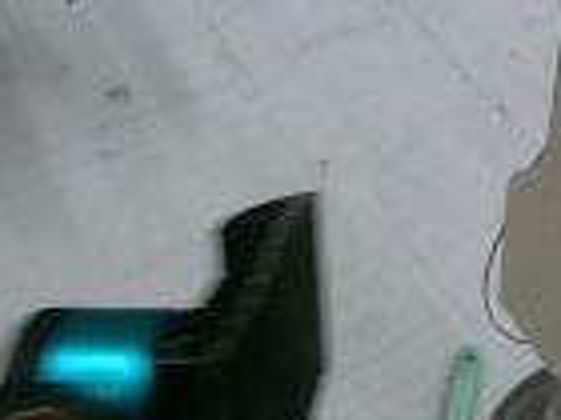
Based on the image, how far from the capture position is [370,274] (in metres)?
0.478

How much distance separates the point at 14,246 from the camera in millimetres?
536

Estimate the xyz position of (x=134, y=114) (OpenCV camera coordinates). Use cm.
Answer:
(-9.1, -6.2, 59.5)

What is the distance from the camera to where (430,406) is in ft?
1.380

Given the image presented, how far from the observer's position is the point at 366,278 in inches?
18.80

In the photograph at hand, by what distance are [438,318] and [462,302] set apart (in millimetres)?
16

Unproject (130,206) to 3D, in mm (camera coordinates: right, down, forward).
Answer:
(-85, -2, 543)

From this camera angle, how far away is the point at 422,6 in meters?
0.624

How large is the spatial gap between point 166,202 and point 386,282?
5.75 inches

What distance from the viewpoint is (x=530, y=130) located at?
0.529 meters

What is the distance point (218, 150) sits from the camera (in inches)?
22.09

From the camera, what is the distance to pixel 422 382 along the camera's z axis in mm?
430

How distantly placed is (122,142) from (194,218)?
0.085m

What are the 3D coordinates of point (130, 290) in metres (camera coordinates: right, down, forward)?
(-0.079, 0.044, 0.501)

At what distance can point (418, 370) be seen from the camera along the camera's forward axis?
0.435 meters

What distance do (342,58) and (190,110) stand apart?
0.351 ft

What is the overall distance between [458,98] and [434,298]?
158mm
